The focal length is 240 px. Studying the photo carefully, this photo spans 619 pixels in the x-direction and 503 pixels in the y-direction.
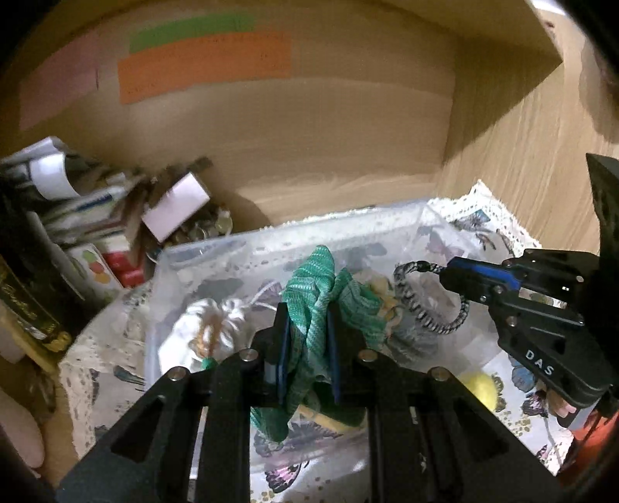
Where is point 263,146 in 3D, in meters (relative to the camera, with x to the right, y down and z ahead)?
(-0.058, -0.134, 0.281)

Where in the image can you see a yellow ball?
(480, 387)

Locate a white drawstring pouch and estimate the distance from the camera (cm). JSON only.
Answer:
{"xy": [209, 321], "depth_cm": 12.5}

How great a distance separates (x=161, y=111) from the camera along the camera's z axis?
0.200 metres

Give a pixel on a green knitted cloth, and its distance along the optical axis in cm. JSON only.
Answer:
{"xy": [313, 286], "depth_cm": 12.5}

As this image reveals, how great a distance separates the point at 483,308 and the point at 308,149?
0.990 ft

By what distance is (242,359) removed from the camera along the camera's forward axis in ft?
0.250

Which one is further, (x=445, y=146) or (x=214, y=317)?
(x=445, y=146)

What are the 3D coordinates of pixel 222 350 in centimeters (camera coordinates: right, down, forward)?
(-4.7, 5.5, 11.6)

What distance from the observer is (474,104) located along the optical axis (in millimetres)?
285

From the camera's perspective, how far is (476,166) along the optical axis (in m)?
0.334

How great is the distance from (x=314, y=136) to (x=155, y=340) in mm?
296

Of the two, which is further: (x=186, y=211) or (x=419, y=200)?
(x=419, y=200)

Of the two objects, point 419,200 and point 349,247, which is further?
point 419,200

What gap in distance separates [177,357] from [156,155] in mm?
243

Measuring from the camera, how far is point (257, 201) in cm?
32.5

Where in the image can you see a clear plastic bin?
[201,247]

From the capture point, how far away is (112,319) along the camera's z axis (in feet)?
0.446

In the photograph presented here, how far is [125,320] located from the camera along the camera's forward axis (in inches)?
5.68

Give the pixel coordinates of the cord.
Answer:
(410,294)

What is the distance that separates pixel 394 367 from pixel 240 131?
28.7 cm

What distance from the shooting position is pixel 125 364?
13.2 cm
